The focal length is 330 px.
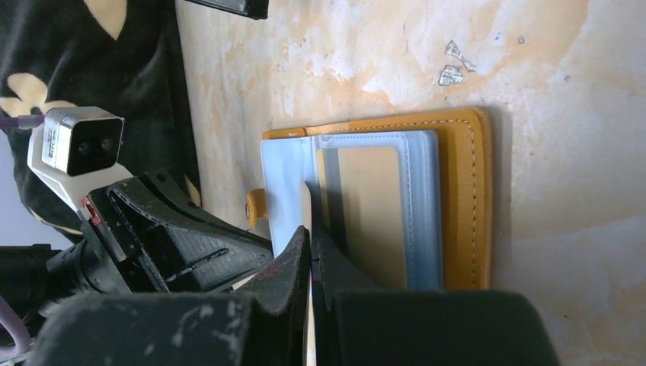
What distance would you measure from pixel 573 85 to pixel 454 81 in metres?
0.030

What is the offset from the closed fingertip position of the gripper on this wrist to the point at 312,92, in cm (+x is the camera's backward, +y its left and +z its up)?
(-1.2, 0.1, 6.6)

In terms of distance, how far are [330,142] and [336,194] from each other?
2.2 centimetres

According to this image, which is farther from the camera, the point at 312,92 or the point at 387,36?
the point at 312,92

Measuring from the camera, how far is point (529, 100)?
0.075m

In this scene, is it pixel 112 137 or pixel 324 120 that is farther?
pixel 112 137

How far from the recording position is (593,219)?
0.223ft

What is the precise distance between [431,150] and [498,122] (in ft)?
0.058

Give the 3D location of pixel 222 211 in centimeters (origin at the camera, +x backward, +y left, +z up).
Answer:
(-39.1, 11.9, -3.1)

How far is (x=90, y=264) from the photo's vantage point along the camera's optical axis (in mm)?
241

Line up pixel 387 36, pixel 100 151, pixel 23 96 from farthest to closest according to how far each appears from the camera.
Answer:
1. pixel 23 96
2. pixel 100 151
3. pixel 387 36

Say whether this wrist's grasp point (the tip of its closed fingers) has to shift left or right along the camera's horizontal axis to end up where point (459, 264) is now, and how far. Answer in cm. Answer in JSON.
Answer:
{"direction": "right", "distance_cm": 4.3}

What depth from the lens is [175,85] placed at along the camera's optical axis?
45.5cm

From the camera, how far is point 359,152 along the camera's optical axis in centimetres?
11.9

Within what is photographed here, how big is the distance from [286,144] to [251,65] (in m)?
0.086

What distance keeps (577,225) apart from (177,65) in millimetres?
492

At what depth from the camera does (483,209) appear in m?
0.085

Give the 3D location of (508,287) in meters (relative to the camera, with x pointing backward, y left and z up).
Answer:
(-0.087, -0.049, -0.027)

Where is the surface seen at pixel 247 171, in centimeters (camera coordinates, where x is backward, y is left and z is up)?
(-27.6, 6.3, 1.1)

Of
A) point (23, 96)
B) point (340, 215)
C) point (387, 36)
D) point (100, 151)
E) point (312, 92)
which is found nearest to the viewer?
point (387, 36)

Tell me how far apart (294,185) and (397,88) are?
0.081m

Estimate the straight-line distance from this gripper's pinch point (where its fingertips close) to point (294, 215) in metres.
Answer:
0.031

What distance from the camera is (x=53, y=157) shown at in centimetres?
21.9

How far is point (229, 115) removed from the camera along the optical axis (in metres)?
0.298

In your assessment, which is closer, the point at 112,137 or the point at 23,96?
the point at 112,137

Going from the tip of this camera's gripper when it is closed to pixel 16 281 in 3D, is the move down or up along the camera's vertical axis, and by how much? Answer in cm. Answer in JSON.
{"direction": "down", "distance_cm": 4.5}

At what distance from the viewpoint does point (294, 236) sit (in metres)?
0.125
